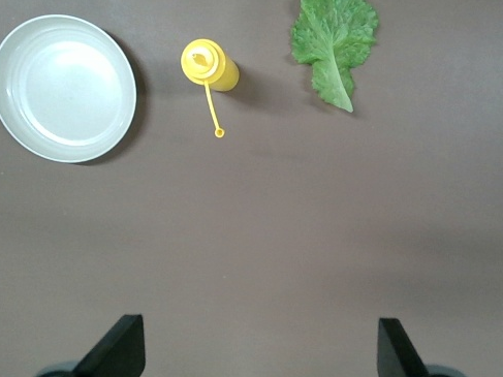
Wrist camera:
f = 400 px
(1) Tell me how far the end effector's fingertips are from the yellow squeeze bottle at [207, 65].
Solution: Approx. 322 mm
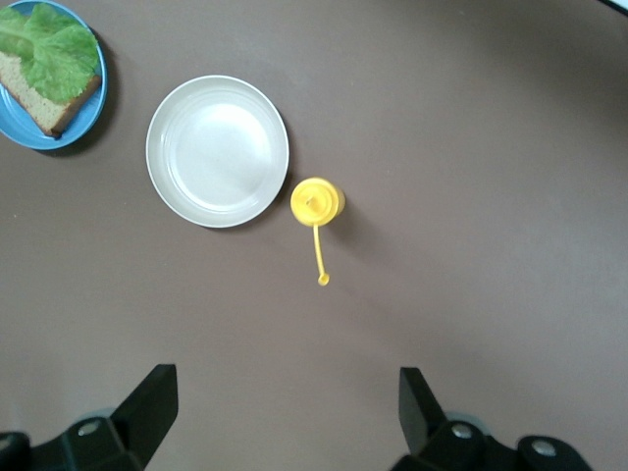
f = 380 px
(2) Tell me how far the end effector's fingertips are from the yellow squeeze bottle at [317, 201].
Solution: Approx. 221 mm
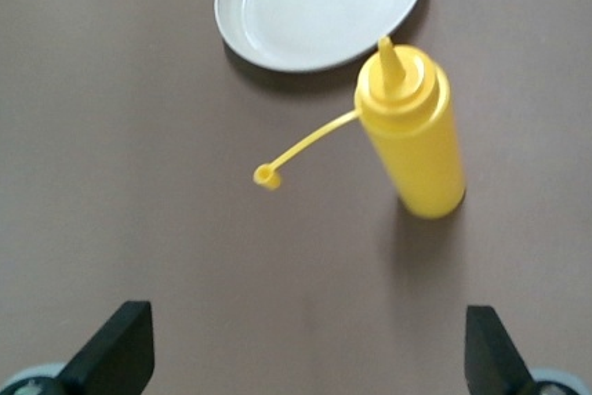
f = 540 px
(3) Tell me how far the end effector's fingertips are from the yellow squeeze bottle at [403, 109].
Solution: Approx. 111 mm
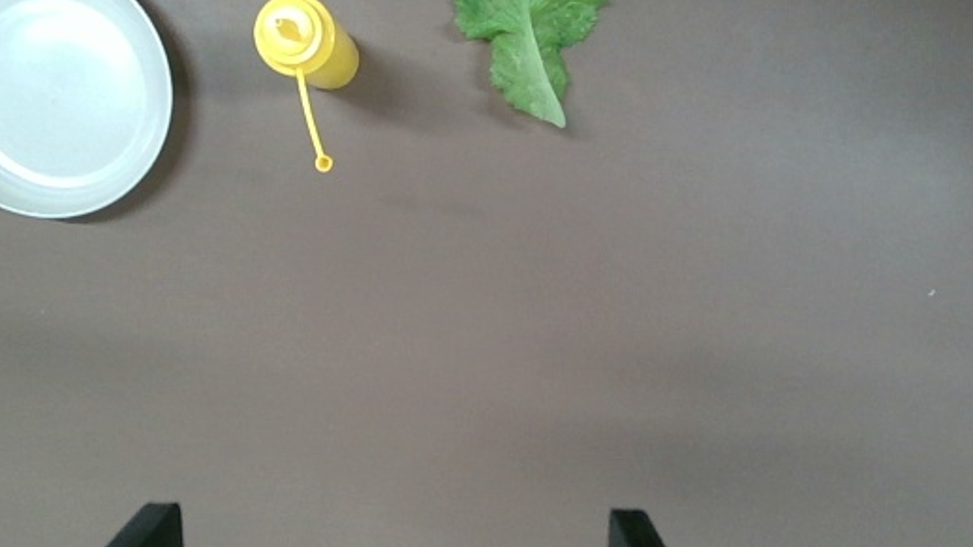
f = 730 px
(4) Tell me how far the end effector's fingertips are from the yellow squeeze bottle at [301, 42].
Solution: Approx. 324 mm
